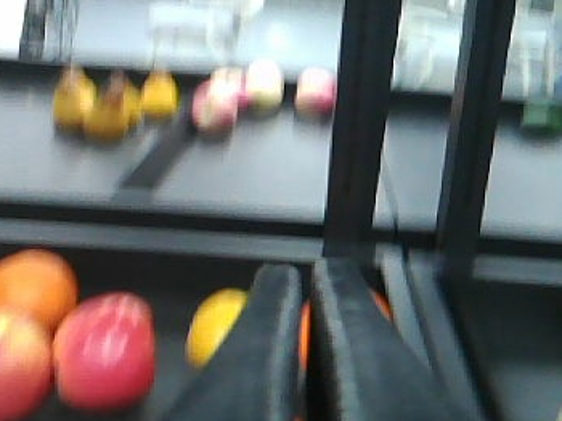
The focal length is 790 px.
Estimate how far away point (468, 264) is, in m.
0.888
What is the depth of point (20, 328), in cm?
66.2
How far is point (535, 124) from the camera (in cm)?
154.7
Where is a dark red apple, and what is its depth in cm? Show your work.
Position in the image: (105, 343)
Edge pixels: (53, 351), (154, 351)
Apparent span = 154 - 53 = 101 px
Physical span ≈ 8.3 cm
Distance = focal length × physical span / apparent span = 790 × 8.3 / 101 = 64.9 cm
